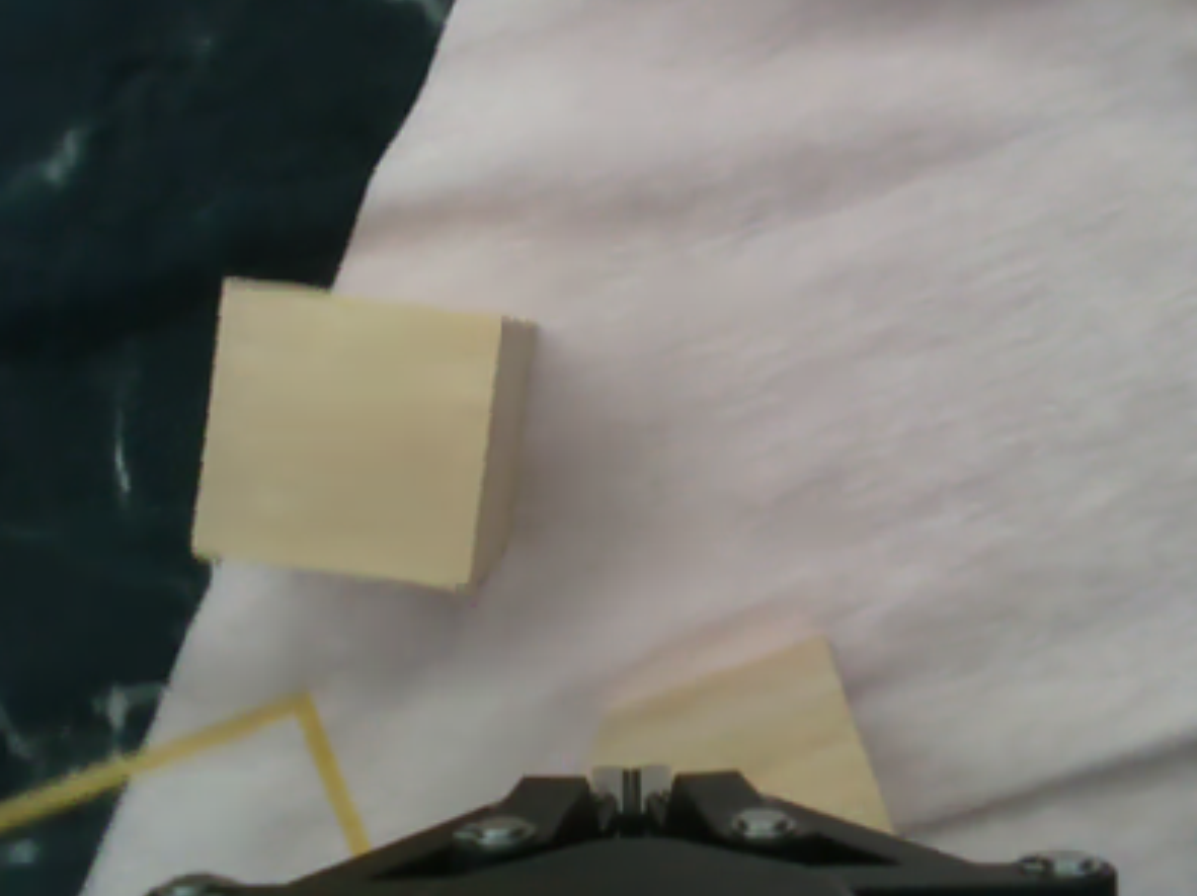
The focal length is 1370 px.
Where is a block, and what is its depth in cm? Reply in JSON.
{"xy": [366, 399], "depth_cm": 29.3}
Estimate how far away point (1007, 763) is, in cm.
34.7
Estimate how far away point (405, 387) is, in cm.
29.3
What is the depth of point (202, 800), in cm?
35.7
